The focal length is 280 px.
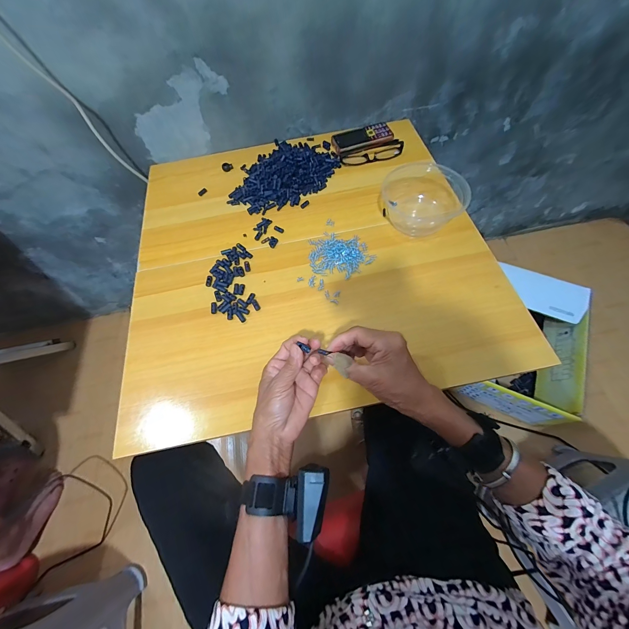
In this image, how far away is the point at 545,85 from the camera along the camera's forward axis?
63.0 centimetres

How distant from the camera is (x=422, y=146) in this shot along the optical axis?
580 mm

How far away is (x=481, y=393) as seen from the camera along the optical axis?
74.1cm

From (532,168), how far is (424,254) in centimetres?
67.7

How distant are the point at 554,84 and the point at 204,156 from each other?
2.648ft

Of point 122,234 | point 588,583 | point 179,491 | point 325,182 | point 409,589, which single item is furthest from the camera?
point 122,234

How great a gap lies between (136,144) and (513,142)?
0.926 m

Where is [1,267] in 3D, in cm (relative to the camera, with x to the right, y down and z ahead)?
(-97.6, -14.7, 86.3)

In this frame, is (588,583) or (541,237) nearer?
(588,583)

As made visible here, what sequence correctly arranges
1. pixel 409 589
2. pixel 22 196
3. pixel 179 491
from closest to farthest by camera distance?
pixel 409 589 < pixel 179 491 < pixel 22 196

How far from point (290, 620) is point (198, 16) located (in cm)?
81.3

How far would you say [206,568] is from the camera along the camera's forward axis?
0.373 meters

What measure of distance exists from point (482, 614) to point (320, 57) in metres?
0.862

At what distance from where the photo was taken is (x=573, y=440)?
2.435 feet

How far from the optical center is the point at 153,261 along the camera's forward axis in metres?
0.491

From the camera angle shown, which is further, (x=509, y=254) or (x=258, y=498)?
(x=509, y=254)

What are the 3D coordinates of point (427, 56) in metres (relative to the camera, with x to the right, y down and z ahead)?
(0.223, -0.509, 0.545)

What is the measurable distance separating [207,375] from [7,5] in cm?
60.9

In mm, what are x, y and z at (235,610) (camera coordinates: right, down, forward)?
(-71, 268, 250)

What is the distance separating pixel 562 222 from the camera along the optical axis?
1.088 metres

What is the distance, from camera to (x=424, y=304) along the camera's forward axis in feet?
1.350

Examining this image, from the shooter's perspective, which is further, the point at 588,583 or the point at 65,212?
the point at 65,212

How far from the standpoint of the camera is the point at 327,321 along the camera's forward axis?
1.371ft
